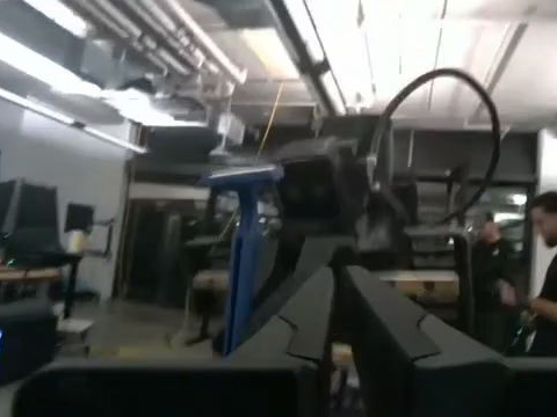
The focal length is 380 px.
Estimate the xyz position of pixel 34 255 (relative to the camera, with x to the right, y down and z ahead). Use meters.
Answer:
(-2.264, 0.439, 3.649)

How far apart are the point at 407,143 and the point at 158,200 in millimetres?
3392

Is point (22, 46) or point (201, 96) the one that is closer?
point (22, 46)

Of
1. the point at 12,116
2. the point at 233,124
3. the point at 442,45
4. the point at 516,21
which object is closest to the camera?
the point at 516,21

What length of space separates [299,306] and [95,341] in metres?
4.61

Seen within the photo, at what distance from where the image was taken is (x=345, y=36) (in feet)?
10.33

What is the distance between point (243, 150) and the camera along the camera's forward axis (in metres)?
5.10

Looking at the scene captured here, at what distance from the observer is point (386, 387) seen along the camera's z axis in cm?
6.7

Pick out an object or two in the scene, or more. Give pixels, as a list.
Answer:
- razor [240, 261]

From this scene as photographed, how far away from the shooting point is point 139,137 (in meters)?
5.31

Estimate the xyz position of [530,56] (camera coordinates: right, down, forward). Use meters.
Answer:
(2.171, -1.315, 3.056)

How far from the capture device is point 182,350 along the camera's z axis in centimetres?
405.2

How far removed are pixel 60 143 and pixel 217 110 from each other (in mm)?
1867

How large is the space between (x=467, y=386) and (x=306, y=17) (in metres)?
2.00

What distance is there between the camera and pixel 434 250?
198 mm

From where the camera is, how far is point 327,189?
8.70 inches

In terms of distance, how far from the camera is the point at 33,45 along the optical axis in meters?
3.36

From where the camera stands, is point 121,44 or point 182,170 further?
point 182,170
